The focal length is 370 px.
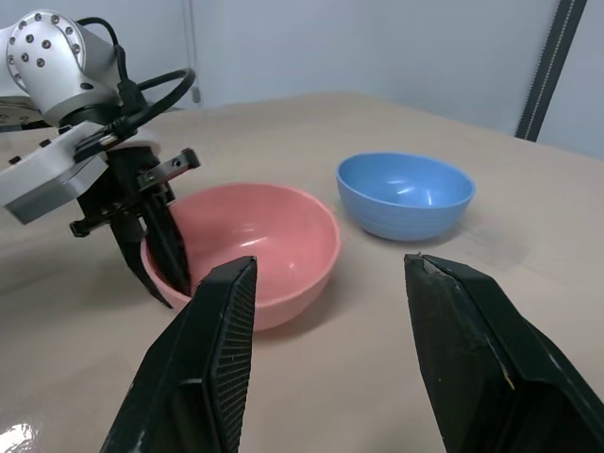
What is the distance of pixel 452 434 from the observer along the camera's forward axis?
0.070 metres

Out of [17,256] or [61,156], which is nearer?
[61,156]

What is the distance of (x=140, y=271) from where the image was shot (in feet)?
0.846

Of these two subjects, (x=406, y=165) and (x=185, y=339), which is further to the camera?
(x=406, y=165)

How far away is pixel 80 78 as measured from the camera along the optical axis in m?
0.235

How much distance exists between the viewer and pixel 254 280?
96mm

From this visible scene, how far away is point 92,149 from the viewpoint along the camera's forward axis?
199 millimetres

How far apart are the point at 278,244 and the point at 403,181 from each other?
167mm

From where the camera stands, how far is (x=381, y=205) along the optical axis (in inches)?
11.64

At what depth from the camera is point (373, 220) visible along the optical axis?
313 millimetres

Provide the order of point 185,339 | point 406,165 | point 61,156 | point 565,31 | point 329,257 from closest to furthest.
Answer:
point 185,339 < point 61,156 < point 329,257 < point 406,165 < point 565,31

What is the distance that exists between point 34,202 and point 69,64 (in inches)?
4.01

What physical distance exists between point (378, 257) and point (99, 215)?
8.55 inches

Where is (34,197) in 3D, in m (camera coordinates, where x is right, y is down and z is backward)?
(-0.131, -0.013, -0.185)

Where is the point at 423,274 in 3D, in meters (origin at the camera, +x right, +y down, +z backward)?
(0.030, 0.012, -0.088)

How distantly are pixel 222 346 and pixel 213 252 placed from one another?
24.0 cm

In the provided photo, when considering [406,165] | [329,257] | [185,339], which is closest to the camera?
[185,339]

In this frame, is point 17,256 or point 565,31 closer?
point 17,256

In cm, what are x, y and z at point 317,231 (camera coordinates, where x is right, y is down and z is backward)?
(1.7, 0.6, -28.7)

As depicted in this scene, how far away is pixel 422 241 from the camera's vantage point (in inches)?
13.44

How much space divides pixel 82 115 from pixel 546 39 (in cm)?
89.5

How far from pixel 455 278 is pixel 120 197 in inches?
8.50

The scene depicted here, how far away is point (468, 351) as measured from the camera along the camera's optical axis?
0.064 metres
